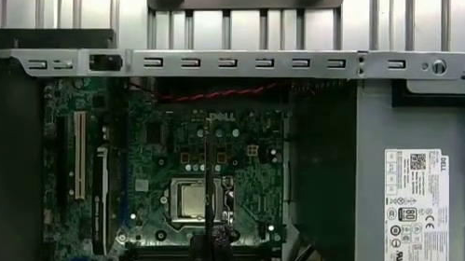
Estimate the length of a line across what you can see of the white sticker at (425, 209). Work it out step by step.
Real span ≈ 4.1 cm
Opposite edges: (385, 209), (448, 209)
Span in the image = 448 - 385 = 63 px
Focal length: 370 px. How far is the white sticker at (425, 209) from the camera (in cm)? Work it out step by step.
Distance from the camera = focal length · real span / span in the image = 370 · 4.1 / 63 = 24.1 cm
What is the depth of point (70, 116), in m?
0.37
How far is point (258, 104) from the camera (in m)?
0.38
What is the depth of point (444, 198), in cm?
23.6
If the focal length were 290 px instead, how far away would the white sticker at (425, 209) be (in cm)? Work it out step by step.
Distance from the camera = focal length · real span / span in the image = 290 · 4.1 / 63 = 18.9 cm
